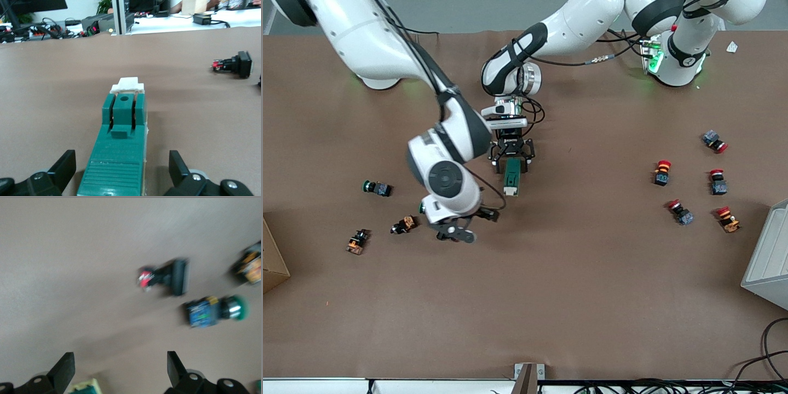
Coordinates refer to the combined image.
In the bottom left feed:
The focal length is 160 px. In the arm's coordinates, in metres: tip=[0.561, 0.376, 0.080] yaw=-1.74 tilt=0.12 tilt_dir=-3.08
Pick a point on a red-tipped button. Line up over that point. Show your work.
Red-tipped button: at (164, 277)
Spot straight below the gripper: (122, 322)
Error right in the picture ≈ 0.059 m
Error up in the picture ≈ 0.071 m
Picture right, in the arm's axes = (cos(yaw), sin(yaw)) = (cos(-1.74), sin(-1.74)) = (-0.168, -0.986)
Picture up, in the arm's axes = (-sin(yaw), cos(yaw)) = (0.986, -0.168)
Move = error right · picture right + error up · picture up = 0.059 · (-0.168, -0.986) + 0.071 · (0.986, -0.168) = (0.060, -0.070) m
Goal = tip + move = (0.561, 0.376) + (0.060, -0.070) = (0.621, 0.306) m
Distance to move = √(0.060² + (-0.070)²) = 0.092 m
Lined up before moving (within 0.02 m)? 0.092 ≥ 0.02, so no
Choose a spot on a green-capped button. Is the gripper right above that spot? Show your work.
Green-capped button: at (213, 311)
Spot straight below the gripper: (122, 322)
Error right in the picture ≈ 0.129 m
Error up in the picture ≈ 0.025 m
Picture right, in the arm's axes = (cos(yaw), sin(yaw)) = (cos(-1.74), sin(-1.74)) = (-0.168, -0.986)
Picture up, in the arm's axes = (-sin(yaw), cos(yaw)) = (0.986, -0.168)
Move = error right · picture right + error up · picture up = 0.129 · (-0.168, -0.986) + 0.025 · (0.986, -0.168) = (0.003, -0.131) m
Goal = tip + move = (0.561, 0.376) + (0.003, -0.131) = (0.564, 0.245) m
Distance to move = √(0.003² + (-0.131)²) = 0.131 m
Lined up (within 0.02 m)? 0.131 ≥ 0.02, so no
